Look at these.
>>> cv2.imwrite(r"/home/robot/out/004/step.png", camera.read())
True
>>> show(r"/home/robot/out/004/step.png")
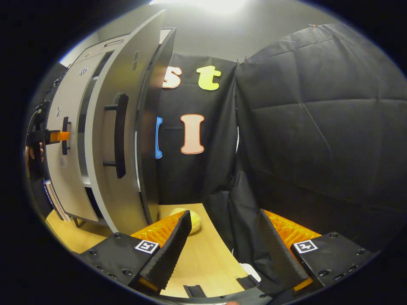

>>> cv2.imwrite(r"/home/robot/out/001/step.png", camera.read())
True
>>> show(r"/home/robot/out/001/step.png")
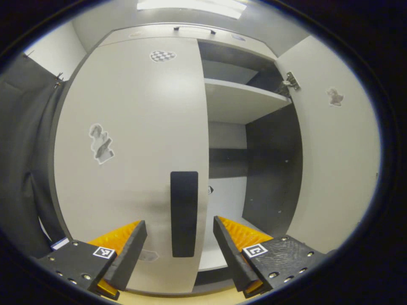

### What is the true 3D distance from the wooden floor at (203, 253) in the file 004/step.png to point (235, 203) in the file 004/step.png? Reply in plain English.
The real-world distance between the wooden floor at (203, 253) in the file 004/step.png and point (235, 203) in the file 004/step.png is approximately 567 millimetres.

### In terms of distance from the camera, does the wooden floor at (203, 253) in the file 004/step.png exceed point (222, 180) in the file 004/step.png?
no

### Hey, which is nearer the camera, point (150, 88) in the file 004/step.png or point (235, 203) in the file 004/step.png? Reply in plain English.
Looking at point (150, 88) in the file 004/step.png and point (235, 203) in the file 004/step.png, the camera sits closer to point (150, 88) in the file 004/step.png.

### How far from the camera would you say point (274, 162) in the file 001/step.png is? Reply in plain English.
The distance between the camera and point (274, 162) in the file 001/step.png comes out to 384 millimetres.

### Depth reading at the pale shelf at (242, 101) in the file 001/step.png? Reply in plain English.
From the look of it, the pale shelf at (242, 101) in the file 001/step.png is 317 millimetres from the camera.

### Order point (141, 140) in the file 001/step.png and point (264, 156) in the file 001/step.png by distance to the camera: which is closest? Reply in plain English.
Depth-wise, of point (141, 140) in the file 001/step.png and point (264, 156) in the file 001/step.png, the nearer is point (141, 140) in the file 001/step.png.

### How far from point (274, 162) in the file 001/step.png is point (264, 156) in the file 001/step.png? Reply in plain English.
The segment joining point (264, 156) in the file 001/step.png and point (274, 162) in the file 001/step.png has a length of 60 millimetres.

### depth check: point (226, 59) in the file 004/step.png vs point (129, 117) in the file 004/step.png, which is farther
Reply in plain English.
For point (226, 59) in the file 004/step.png versus point (129, 117) in the file 004/step.png, the deeper object is point (226, 59) in the file 004/step.png.

